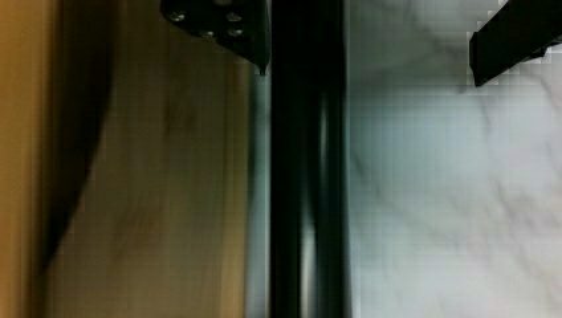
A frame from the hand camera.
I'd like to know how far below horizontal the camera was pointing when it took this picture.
74 degrees

